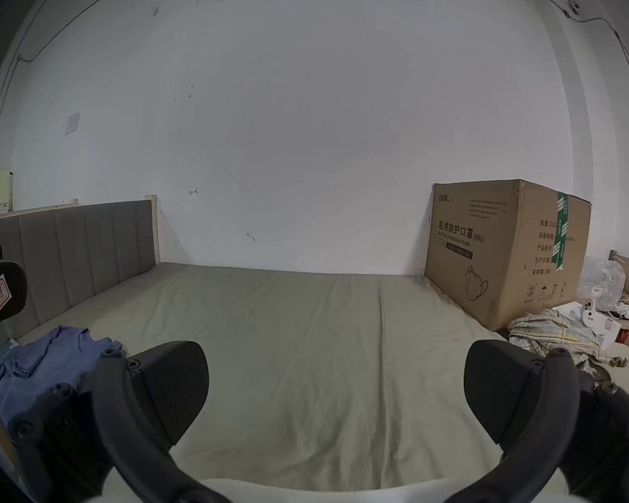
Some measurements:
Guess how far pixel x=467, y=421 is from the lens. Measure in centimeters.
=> The depth is 29.0 centimeters.
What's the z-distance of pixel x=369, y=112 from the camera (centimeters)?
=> Roughly 97.4 centimeters.
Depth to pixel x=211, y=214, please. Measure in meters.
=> About 1.115 meters from the camera.
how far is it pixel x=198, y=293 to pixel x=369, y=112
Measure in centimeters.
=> About 111.5 centimeters apart.
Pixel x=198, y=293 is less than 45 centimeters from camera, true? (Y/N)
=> N
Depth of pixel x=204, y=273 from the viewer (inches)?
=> Its depth is about 41.1 inches.
